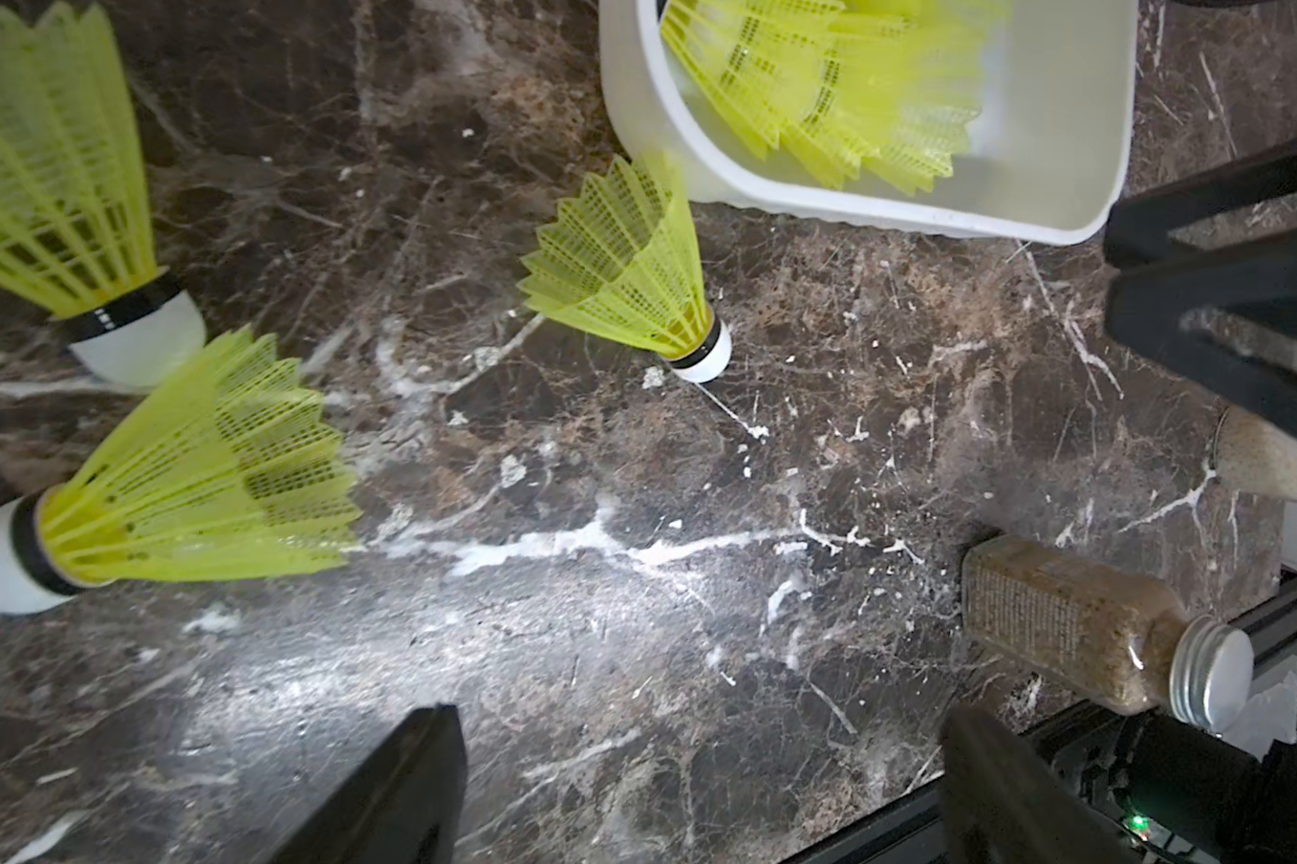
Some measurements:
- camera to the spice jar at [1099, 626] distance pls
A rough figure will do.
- 29 centimeters.
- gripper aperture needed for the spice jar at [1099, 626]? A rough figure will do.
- 6 centimeters.
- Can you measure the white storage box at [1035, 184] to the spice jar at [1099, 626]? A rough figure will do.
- 20 centimeters.
